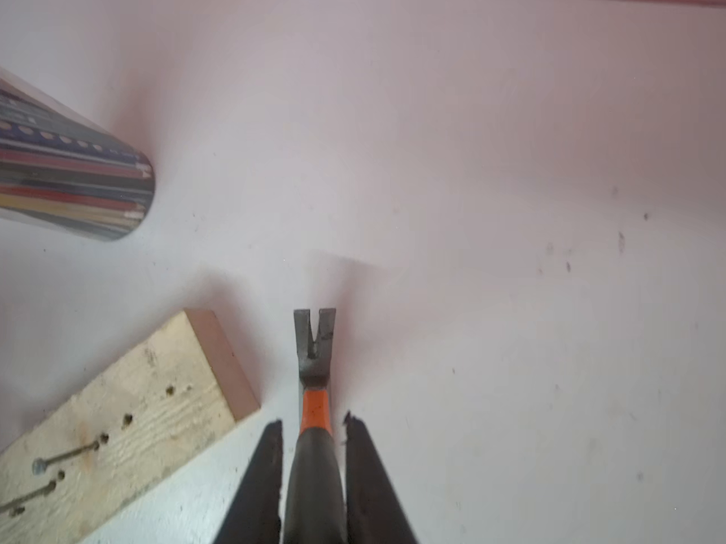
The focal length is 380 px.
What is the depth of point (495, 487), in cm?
23.0
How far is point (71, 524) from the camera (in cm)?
25.2
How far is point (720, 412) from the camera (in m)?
0.212
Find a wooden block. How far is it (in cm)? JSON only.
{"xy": [173, 396], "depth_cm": 25.1}
